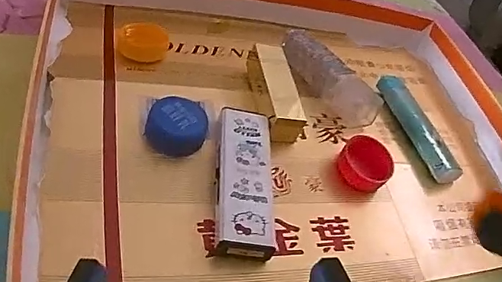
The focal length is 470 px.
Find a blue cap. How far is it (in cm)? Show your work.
Position in the image: (177, 126)
Endpoints: (147, 117), (206, 137)
Apparent span = √((206 - 147)² + (137 - 117)²) = 62 px
Physical span ≈ 3.0 cm
Distance = focal length × physical span / apparent span = 470 × 3.0 / 62 = 22.7 cm
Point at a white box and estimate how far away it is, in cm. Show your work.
Position in the image: (245, 163)
Endpoints: (218, 182), (271, 184)
Apparent span = √((271 - 218)² + (184 - 182)²) = 53 px
Physical span ≈ 2.5 cm
Distance = focal length × physical span / apparent span = 470 × 2.5 / 53 = 22.2 cm
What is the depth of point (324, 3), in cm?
33.3
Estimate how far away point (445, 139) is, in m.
0.293
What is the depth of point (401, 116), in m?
0.283
